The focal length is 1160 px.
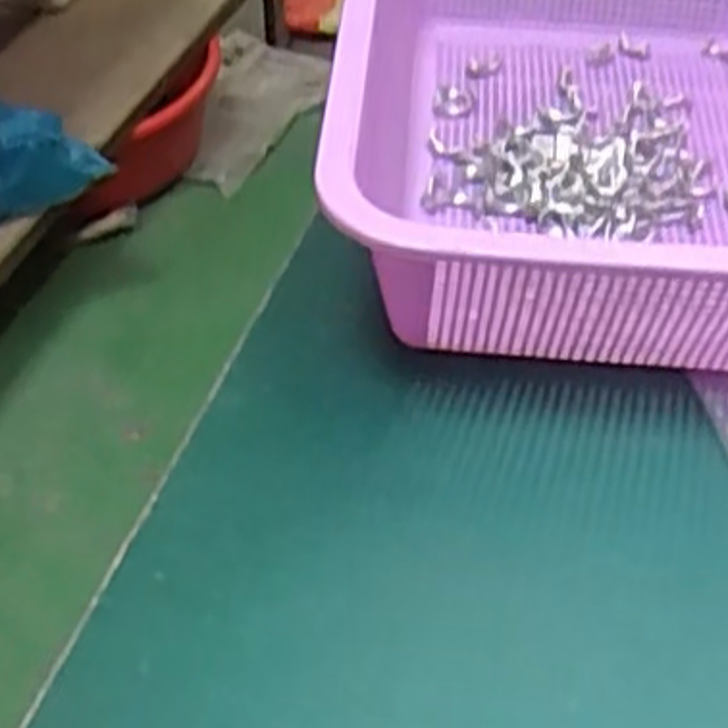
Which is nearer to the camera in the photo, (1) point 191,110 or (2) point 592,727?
(2) point 592,727

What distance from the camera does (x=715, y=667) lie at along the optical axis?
35.8 centimetres

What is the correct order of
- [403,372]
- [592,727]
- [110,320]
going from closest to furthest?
[592,727]
[403,372]
[110,320]

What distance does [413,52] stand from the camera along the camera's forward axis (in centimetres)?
59.2

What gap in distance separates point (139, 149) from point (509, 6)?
1.02 metres

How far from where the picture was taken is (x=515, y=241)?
0.36 m

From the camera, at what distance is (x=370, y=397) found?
0.43 meters

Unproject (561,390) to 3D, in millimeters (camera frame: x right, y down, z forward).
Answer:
(72, 10, 432)

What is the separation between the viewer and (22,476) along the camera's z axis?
128.7 centimetres

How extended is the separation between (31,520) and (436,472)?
3.088 feet

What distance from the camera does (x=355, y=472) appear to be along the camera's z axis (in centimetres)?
40.4

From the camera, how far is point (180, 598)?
363mm

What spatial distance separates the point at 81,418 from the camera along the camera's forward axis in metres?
1.35

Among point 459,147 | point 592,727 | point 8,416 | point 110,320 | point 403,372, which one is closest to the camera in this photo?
point 592,727

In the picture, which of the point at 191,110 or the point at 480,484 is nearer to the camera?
the point at 480,484

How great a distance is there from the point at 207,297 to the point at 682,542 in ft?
3.85

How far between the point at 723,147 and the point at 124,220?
1155 millimetres

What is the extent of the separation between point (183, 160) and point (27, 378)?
40.7cm

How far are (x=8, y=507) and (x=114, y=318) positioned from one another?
320mm

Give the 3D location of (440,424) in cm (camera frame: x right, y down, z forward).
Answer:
(2.7, 2.2, 42.0)

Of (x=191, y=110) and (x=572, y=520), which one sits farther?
(x=191, y=110)

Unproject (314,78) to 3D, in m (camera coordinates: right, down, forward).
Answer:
(-0.074, -0.423, 1.726)

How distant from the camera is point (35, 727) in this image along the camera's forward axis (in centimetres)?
32.8
